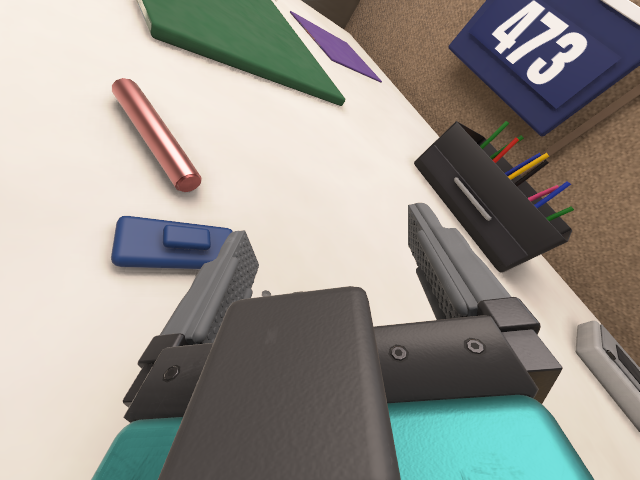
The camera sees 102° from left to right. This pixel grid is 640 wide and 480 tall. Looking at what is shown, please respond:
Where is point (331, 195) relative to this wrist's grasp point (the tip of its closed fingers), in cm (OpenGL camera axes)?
(1.3, 6.7, -24.4)

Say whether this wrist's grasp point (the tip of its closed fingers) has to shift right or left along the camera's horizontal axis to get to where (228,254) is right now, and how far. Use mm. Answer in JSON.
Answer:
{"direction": "left", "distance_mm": 52}

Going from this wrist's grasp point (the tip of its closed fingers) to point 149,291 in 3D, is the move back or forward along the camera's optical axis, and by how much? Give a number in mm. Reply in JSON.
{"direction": "forward", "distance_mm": 34}

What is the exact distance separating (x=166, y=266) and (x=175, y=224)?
38 millimetres

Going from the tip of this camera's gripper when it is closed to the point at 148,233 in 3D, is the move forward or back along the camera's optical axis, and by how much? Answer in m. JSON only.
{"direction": "forward", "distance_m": 0.044}

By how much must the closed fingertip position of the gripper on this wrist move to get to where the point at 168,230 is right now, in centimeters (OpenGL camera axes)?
(-12.3, 0.6, -4.5)

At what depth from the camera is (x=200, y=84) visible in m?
0.38

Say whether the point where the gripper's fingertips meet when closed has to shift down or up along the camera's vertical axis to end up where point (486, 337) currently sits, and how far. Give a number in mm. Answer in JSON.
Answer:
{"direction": "down", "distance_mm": 25}

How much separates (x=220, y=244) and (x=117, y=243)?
7.2cm

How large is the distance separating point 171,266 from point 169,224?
0.04 m

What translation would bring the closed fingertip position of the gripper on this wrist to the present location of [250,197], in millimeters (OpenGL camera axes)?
(-86, 48, -145)

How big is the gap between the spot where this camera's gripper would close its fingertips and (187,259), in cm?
12.2

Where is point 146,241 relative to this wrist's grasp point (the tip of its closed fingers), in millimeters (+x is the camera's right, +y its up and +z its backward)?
(-136, -3, -39)

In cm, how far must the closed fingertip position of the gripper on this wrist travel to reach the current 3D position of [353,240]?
21.4

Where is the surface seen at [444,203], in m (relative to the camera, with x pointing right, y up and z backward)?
(0.326, 0.096, -0.682)

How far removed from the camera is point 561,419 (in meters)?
0.40

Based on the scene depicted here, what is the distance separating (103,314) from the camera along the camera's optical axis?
17.0cm

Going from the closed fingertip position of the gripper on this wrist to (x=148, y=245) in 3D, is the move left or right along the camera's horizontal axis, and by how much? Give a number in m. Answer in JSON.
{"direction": "left", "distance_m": 0.134}

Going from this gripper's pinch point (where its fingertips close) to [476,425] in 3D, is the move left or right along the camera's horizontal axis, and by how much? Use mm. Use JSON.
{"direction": "right", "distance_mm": 25}

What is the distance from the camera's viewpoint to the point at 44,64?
252mm
